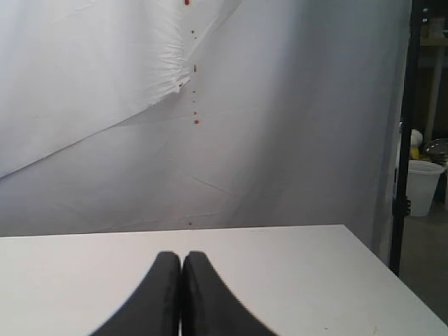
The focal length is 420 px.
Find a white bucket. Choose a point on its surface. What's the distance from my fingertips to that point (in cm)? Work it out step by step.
Where the fingertips would meet: pixel (181, 304), depth ≈ 12.0 cm
White bucket: pixel (422, 187), depth ≈ 242.4 cm
Ahead = object depth − fingertip depth = 242.4 − 12.0 = 230.4 cm
Right of the fingertips ≈ 141.6 cm
Down from the fingertips ≈ -2.6 cm
Total distance = √(ahead² + right² + down²) = √(230.4² + 141.6² + (-2.6)²) = 270.4 cm
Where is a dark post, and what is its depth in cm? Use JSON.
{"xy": [406, 127], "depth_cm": 93.6}
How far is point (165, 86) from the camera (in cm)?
89.3
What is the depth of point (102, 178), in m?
0.97
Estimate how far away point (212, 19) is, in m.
0.88
